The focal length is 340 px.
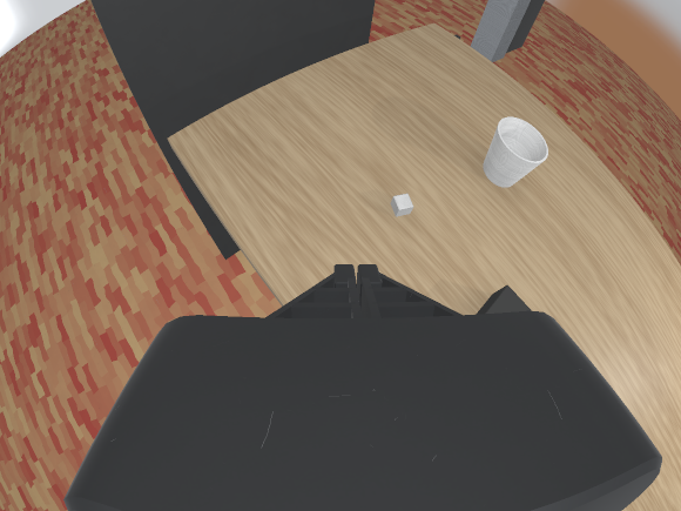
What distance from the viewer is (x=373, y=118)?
488 mm

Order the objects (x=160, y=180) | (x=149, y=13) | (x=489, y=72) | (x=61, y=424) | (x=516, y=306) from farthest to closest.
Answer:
(x=160, y=180) > (x=61, y=424) > (x=489, y=72) > (x=149, y=13) > (x=516, y=306)

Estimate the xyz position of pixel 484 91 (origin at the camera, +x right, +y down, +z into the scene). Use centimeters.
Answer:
(27.0, -30.5, 54.5)

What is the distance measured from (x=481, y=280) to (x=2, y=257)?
220.2cm

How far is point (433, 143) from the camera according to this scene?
479 mm

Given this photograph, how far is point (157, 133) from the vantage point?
644 mm

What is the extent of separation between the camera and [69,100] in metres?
1.67

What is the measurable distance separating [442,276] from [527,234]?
15.7 cm

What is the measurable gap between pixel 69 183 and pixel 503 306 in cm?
202.6

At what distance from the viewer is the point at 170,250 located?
1333mm

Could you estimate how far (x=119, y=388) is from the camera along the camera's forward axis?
1.09m

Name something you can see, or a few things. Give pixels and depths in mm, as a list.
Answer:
- block (402, 204): 409 mm
- cup (505, 160): 405 mm

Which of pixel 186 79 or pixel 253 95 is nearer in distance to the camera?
pixel 253 95

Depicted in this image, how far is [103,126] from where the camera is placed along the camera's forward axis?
1.58 metres

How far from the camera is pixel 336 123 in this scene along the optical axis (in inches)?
18.81

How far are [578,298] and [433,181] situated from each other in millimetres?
272

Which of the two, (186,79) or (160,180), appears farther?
(160,180)

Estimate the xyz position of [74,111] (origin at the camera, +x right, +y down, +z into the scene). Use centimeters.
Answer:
(-176.3, -95.4, 162.6)
